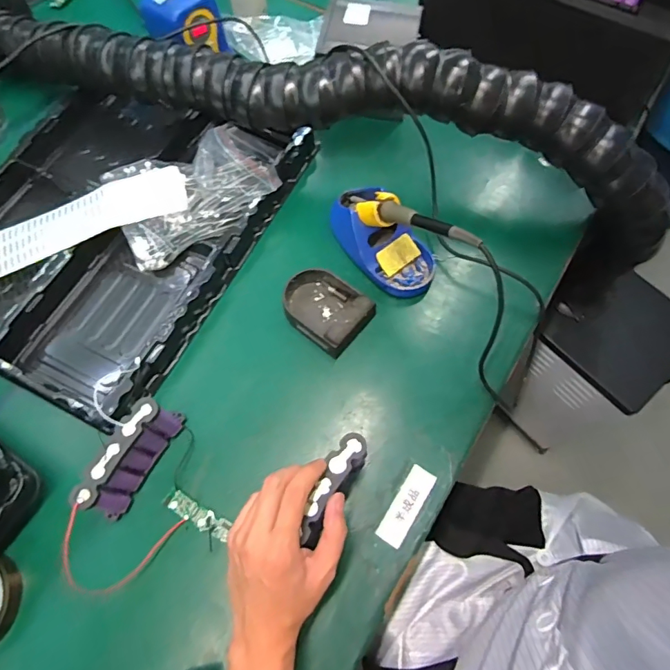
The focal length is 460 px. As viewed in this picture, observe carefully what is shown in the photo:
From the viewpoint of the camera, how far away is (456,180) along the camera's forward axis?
0.693 meters

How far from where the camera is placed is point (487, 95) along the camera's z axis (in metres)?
0.525

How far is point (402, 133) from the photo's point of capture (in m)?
0.665

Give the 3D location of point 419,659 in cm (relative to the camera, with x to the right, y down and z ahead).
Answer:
(9.2, 35.4, 50.0)

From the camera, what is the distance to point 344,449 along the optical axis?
1.375 ft

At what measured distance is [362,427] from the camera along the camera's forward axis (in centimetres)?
50.9

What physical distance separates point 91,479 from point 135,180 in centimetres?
38.6

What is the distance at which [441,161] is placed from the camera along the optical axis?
69.2 centimetres

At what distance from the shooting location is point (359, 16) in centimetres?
65.6

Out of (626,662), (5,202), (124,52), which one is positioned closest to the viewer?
(626,662)

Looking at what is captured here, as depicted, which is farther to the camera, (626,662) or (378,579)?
(378,579)

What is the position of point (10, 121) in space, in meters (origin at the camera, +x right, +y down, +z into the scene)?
(-0.502, -0.330, 0.710)

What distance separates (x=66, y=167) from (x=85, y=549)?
0.507m

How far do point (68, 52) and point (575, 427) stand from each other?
132.3 centimetres

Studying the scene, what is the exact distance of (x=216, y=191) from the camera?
594mm

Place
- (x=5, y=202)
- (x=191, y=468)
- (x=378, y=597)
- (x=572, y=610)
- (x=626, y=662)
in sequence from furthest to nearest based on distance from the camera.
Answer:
1. (x=5, y=202)
2. (x=191, y=468)
3. (x=378, y=597)
4. (x=572, y=610)
5. (x=626, y=662)

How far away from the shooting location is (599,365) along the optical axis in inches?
34.09

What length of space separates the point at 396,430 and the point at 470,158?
0.426 meters

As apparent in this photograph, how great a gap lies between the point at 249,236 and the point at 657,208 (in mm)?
524

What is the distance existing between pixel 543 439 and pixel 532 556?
2.512ft

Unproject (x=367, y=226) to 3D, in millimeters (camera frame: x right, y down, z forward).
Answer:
(39, -130, 550)

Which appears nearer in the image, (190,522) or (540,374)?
(190,522)
